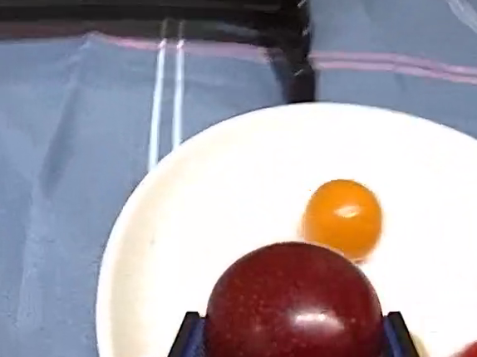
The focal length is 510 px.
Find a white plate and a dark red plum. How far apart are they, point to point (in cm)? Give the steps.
White plate: at (225, 173), depth: about 23.9 cm
Dark red plum: at (296, 327), depth: about 10.4 cm
Difference in the image plane: about 4.9 cm
Depth difference = 23.9 - 10.4 = 13.5 cm
Distance = sqrt(difference in the image plane^2 + depth difference^2) = sqrt(4.9^2 + 13.5^2) = 14.4 cm
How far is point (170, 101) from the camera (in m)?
0.313
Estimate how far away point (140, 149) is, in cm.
27.2
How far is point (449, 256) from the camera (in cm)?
25.5
